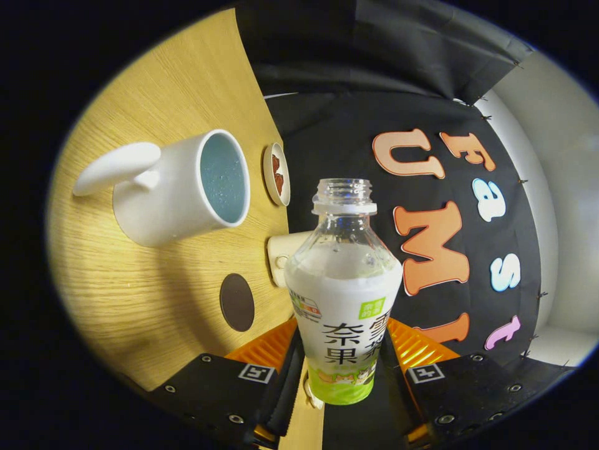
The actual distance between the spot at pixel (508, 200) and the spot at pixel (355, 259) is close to 116.5 cm.
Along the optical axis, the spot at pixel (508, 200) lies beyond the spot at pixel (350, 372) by 52.7 cm.
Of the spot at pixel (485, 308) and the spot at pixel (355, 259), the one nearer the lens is the spot at pixel (355, 259).
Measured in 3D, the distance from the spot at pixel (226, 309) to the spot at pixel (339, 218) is 20.9 cm.
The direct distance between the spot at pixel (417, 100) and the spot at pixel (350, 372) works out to 138.6 cm.
